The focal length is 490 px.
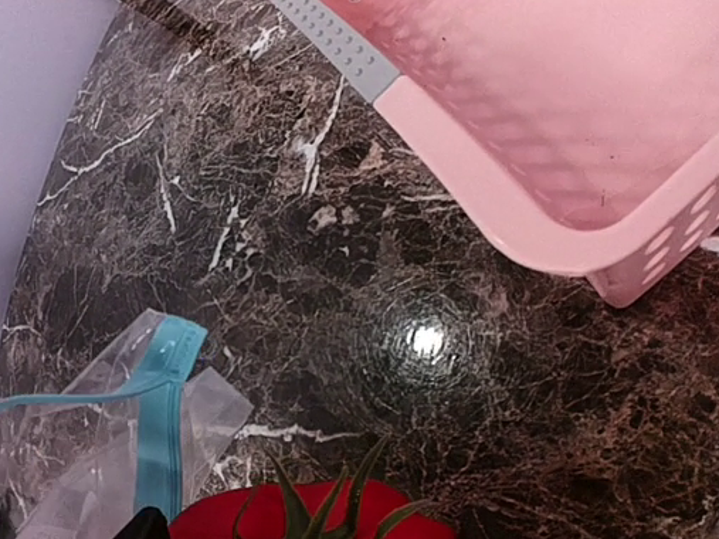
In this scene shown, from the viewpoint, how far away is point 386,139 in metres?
0.215

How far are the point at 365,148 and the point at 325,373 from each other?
103 mm

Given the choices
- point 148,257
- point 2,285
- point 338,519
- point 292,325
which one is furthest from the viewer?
point 2,285

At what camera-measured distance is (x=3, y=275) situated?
0.517 meters

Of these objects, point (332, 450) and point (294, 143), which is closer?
point (332, 450)

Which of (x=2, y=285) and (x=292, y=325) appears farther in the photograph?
(x=2, y=285)

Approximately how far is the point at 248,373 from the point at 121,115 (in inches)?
12.89

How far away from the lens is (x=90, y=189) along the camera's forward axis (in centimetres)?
40.6

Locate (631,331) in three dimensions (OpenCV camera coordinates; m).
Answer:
(0.087, 0.018, 0.137)

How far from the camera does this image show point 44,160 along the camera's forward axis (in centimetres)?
55.7

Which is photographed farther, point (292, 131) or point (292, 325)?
point (292, 131)

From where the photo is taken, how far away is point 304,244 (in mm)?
226

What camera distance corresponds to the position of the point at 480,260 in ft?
0.572

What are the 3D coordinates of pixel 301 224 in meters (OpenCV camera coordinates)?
(-0.028, -0.021, 0.230)

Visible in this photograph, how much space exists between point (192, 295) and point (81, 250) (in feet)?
0.629

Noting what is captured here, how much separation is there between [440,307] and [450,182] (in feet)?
0.303

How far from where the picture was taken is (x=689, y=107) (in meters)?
0.138

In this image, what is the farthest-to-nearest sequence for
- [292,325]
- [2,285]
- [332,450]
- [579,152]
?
[2,285]
[292,325]
[332,450]
[579,152]

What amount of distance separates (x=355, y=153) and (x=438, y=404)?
120 millimetres

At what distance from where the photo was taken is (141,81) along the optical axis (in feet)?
1.342

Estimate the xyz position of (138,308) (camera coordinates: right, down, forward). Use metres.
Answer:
(-0.145, 0.025, 0.296)

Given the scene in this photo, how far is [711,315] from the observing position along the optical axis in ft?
0.404

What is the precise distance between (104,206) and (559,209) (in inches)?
14.15
